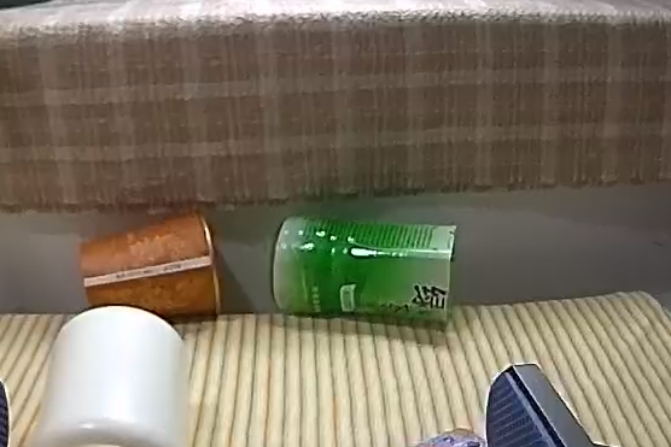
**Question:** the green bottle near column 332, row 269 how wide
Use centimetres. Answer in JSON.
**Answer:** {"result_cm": 6.1}

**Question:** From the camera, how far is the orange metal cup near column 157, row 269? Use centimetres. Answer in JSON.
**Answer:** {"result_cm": 46.2}

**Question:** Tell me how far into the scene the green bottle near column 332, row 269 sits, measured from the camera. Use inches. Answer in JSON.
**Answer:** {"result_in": 18.2}

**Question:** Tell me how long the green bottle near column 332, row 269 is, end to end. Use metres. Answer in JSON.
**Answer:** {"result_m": 0.110}

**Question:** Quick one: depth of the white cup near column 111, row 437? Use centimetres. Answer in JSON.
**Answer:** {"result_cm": 28.6}

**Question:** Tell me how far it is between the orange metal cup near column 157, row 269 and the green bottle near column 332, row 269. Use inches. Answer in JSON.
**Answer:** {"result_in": 4.3}

